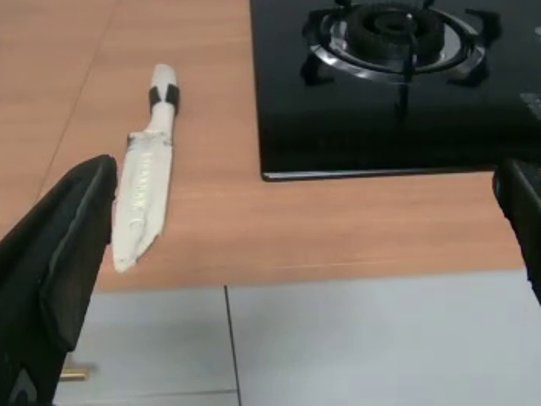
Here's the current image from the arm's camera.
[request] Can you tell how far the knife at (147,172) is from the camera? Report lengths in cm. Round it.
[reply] about 39 cm
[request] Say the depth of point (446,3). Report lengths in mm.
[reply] about 602 mm
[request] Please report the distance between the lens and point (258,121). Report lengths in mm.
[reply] about 448 mm
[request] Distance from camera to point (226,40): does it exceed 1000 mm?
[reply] no
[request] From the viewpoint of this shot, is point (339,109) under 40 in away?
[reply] yes
